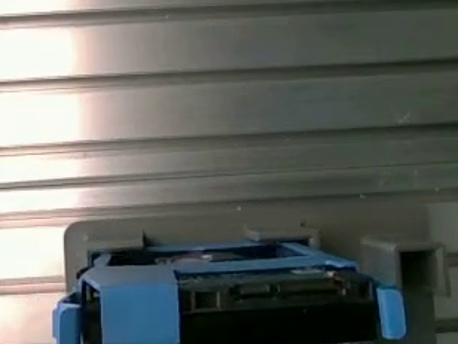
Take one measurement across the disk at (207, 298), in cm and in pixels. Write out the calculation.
Real size ≈ 11.2 cm
Edges: (56, 305), (400, 291)
Size in pixels = √((400 - 56)² + (305 - 291)²) = 344 px
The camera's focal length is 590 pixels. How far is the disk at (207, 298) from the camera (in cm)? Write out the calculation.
Distance = focal length · real size / size in pixels = 590 · 11.2 / 344 = 19.2 cm
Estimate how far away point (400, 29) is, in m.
0.36
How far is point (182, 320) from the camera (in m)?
0.20
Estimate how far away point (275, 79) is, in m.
0.36
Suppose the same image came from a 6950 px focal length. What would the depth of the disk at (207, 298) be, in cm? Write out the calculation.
Distance = focal length · real size / size in pixels = 6950 · 11.2 / 344 = 226.3 cm
